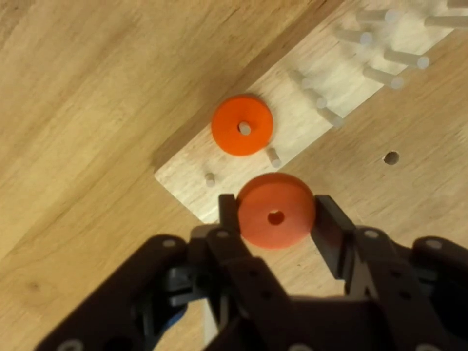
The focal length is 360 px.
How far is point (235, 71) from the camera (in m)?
0.220
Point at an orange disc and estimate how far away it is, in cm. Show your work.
Position in the image: (276, 197)
Endpoints: (274, 172), (279, 248)
Size in the image = √((279 − 274)² + (248 − 172)²) = 76 px
Actual size ≈ 3.5 cm
Depth = focal length × actual size / size in the image = 360 × 3.5 / 76 = 16.6 cm
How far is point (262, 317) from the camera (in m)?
0.079
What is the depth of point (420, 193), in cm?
25.2
